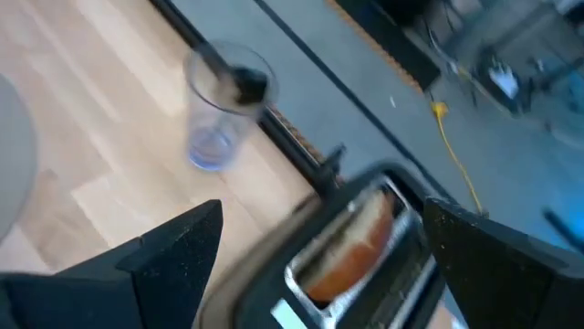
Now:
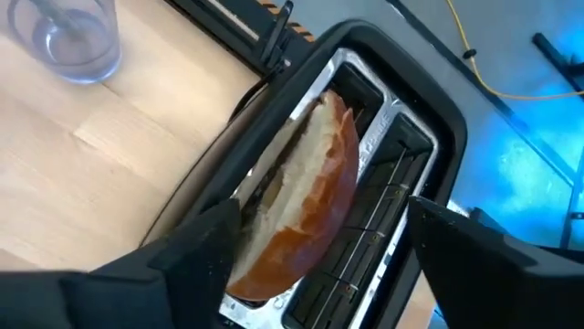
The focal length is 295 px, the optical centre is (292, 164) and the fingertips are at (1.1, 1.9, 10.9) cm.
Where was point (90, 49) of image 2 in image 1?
[217, 151]
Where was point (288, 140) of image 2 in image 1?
[346, 220]
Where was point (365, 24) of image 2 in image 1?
[398, 163]
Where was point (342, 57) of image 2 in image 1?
[382, 179]
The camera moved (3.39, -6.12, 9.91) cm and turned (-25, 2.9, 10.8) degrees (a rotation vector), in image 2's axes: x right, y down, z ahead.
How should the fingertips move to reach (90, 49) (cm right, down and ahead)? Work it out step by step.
Same point in image 1: (217, 151)
Lens distortion: small
Corrected for the turn = (217, 151) rotated by (25, -2.9, -10.8) degrees = (177, 29)
Shift in x = 177 - 90 = 87 px
Pixels from centre = 177 - 292 = -115 px
Depth = (focal length * move right - pixels from centre * move ahead) / shift = (295 * 3.39 - (-115) * 9.91) / 87 = (1000.05 - (-1139.65)) / 87 = 2139.7 / 87 = 24.6 cm
Right of the camera: about -17.0 cm
Down from the camera: about -9.6 cm
From the fingertips = (right, down, depth) - fingertips = (-17.0, -9.6, 24.6) - (1.1, 1.9, 10.9) = (-18.1, -11.5, 13.7) cm
Would the fingertips close on that exact spot? no
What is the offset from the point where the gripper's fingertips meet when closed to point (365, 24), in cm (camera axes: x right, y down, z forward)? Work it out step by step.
Same point in image 1: (398, 163)
Lens distortion: small, but there's too little parallax to triangulate reliably
Depth by eye: about 16.3 cm
Right of the camera = (x - centre x) * depth / focal length = (365 - 292) * 16.3 / 295 = 4.0 cm
Down from the camera = (y - centre y) * depth / focal length = (24 - 164) * 16.3 / 295 = -7.7 cm
From the fingertips = (right, down, depth) - fingertips = (4.0, -7.7, 16.3) - (1.1, 1.9, 10.9) = (2.9, -9.6, 5.4) cm
Would the fingertips close on that exact spot? no
